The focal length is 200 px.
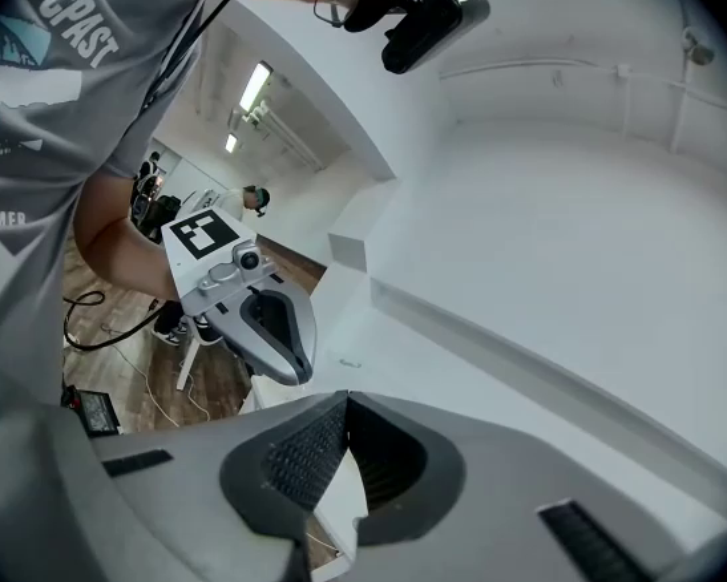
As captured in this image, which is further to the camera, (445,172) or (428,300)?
(445,172)

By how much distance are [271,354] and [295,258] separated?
2.284 m

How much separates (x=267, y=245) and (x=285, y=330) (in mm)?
3323

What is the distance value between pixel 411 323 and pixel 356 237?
597 millimetres

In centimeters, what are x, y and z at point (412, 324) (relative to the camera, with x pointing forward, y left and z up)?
(111.3, -27.9, -19.0)

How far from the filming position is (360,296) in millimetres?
1242

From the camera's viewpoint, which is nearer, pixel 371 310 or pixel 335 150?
pixel 371 310

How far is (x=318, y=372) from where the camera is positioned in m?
0.952

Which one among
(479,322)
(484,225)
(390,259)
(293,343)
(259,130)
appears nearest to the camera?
(293,343)

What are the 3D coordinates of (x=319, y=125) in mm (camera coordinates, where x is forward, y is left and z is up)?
(2464, 603, 2470)

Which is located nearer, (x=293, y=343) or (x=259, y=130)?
(x=293, y=343)

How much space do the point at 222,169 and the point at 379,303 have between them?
19.447 feet

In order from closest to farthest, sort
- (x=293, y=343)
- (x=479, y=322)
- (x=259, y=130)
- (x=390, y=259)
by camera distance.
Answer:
(x=293, y=343) < (x=479, y=322) < (x=390, y=259) < (x=259, y=130)

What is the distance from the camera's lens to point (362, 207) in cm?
129.2

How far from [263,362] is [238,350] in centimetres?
2.8

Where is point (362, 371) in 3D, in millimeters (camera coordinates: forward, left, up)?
(1034, 3, -434)

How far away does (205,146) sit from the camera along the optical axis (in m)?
3.694

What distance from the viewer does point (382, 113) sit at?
3.216 feet

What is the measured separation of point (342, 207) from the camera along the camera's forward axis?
6.234ft

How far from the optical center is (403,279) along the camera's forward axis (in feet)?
3.571

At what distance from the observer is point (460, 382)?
2.780 ft

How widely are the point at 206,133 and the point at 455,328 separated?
679.7cm

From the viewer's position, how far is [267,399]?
0.675 metres
